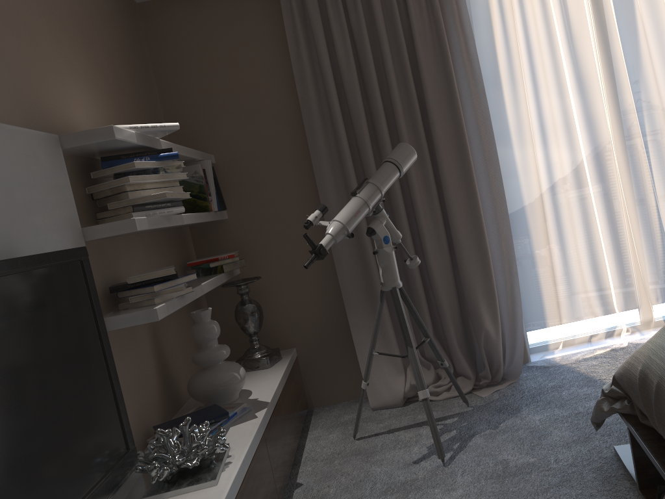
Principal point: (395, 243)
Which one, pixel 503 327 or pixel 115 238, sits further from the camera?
pixel 503 327

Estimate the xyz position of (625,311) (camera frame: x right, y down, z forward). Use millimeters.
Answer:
(1398, 412, 3478)

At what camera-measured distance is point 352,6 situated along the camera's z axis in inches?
125

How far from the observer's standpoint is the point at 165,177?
226cm

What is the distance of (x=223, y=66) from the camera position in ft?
10.7

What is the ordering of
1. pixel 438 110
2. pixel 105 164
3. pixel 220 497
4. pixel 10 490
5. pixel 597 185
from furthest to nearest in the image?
pixel 597 185 → pixel 438 110 → pixel 105 164 → pixel 220 497 → pixel 10 490

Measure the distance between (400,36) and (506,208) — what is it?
44.7 inches

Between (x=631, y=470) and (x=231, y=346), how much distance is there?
7.43ft

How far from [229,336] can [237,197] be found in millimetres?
819

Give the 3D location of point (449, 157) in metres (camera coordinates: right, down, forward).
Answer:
(0.30, -0.48, 3.20)

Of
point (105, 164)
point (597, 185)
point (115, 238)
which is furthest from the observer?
point (597, 185)

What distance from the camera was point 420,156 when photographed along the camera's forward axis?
3.23m

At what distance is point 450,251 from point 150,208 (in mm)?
1687

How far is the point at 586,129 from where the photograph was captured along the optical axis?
3.39 metres

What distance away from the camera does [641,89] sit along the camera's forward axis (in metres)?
3.37

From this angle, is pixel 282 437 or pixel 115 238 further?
pixel 282 437

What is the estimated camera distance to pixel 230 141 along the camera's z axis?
330cm

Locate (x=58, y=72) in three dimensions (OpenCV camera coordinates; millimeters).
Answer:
(-1265, -644, 2149)

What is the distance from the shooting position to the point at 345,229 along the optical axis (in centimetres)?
248

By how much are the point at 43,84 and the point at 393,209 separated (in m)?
1.77

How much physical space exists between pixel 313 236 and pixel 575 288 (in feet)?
5.20

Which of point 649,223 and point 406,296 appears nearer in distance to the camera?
point 406,296

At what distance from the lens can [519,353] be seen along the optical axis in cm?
330
